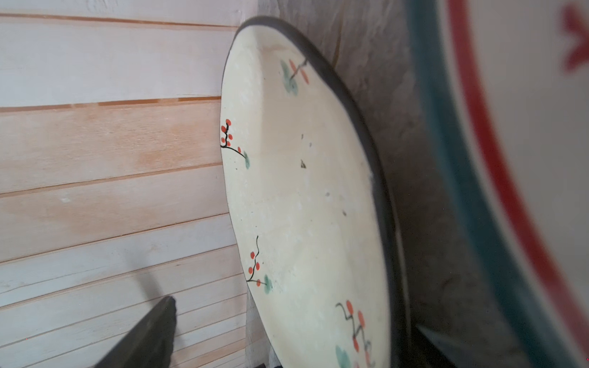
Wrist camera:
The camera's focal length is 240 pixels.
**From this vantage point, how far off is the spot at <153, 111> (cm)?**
Roughly 17.7 cm.

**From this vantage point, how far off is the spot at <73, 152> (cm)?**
Roughly 17.0 cm.

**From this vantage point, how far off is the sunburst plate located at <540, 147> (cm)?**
Roughly 4.9 cm.

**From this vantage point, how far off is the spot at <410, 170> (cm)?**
Roughly 7.5 cm.

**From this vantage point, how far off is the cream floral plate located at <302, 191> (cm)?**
Roughly 12.3 cm.

